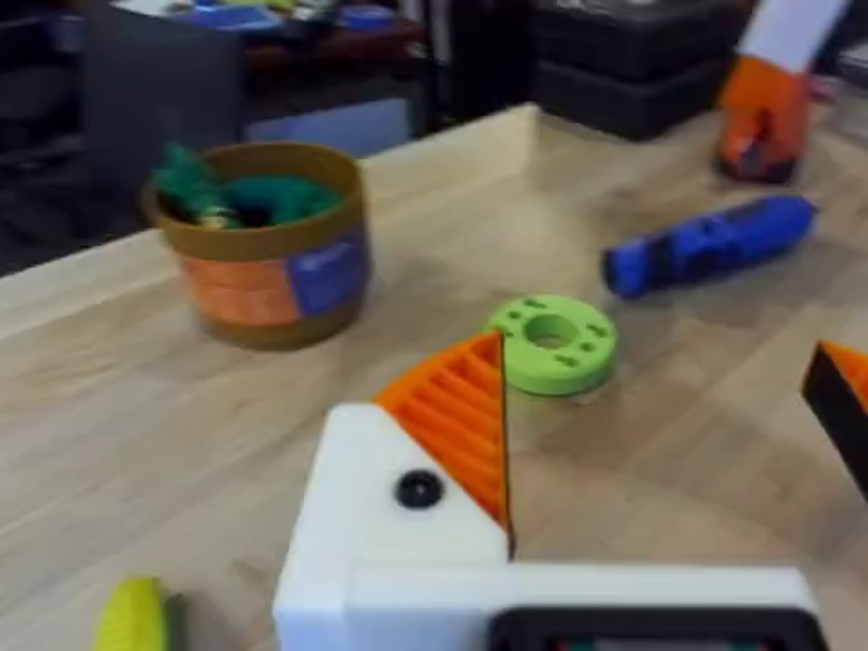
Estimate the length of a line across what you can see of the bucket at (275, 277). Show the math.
Physical size: about 12.6 cm
Opposite edges: (188, 286), (362, 194)
Apparent size = sqrt((362 - 188)^2 + (286 - 194)^2) = 197 px
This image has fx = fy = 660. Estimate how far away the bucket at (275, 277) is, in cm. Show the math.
Depth = focal length * physical size / apparent size = 660 * 12.6 / 197 = 42.2 cm
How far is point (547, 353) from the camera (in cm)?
42.3
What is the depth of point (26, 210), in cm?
187.9
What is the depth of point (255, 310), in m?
0.42
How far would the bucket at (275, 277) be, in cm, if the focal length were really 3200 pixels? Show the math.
Depth = focal length * physical size / apparent size = 3200 * 12.6 / 197 = 204.7 cm
